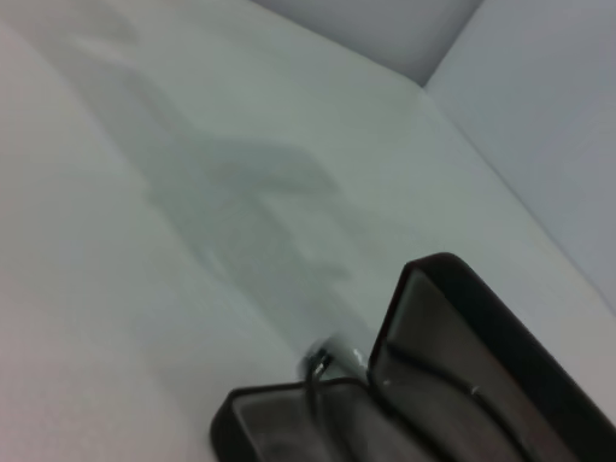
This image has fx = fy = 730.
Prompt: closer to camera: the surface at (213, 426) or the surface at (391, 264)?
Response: the surface at (213, 426)

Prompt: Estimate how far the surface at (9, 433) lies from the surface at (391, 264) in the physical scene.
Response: 19.4 cm

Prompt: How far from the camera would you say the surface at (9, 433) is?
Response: 16.6 cm

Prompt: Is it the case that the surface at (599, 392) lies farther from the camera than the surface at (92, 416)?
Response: yes

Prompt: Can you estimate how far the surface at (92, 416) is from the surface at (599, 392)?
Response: 24.9 cm

